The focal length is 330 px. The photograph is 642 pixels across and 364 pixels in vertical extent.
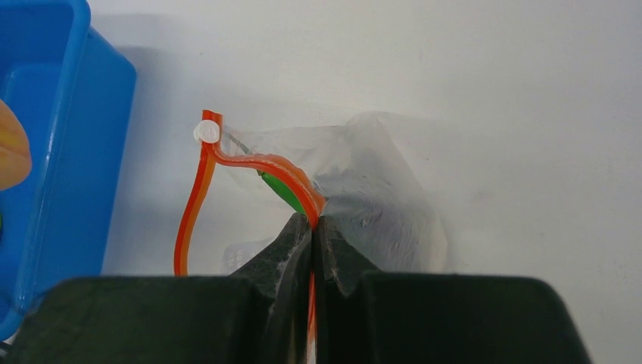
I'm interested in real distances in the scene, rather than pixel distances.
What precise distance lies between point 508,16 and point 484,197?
225mm

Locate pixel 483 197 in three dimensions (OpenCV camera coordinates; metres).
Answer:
(0.188, 0.019, 0.370)

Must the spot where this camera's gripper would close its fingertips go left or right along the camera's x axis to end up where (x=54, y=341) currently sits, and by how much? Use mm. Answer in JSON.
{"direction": "left", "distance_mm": 22}

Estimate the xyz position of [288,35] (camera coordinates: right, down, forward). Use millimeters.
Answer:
(-41, -200, 449)

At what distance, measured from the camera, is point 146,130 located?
47.2cm

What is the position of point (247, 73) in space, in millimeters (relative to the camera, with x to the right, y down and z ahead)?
(-98, -148, 453)

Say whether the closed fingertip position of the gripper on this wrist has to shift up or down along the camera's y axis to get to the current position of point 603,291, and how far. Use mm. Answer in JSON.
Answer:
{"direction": "down", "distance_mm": 96}

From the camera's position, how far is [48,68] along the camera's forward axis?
51.4 centimetres

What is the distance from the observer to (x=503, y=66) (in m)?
0.39

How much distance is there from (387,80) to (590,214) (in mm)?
270

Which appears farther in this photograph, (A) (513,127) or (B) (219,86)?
(B) (219,86)

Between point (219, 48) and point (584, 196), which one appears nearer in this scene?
point (584, 196)

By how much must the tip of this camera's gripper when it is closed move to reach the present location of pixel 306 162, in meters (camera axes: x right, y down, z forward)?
(-0.013, -0.041, 0.266)

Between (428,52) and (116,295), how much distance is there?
44.1 cm

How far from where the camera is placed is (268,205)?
1.371 feet

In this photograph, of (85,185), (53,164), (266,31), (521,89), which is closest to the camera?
(53,164)

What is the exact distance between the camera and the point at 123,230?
0.46 metres

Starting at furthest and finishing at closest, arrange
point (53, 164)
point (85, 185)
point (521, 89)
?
1. point (85, 185)
2. point (521, 89)
3. point (53, 164)

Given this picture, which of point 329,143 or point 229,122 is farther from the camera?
point 229,122

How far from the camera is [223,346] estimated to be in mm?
38

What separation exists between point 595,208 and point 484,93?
0.17 m

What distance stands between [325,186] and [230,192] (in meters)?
0.13

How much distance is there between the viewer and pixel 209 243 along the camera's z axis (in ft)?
1.40

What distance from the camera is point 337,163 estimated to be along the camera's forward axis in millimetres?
407

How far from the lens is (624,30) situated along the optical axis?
0.37 metres

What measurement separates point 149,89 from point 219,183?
188 millimetres

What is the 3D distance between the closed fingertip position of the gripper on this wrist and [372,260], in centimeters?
24.8
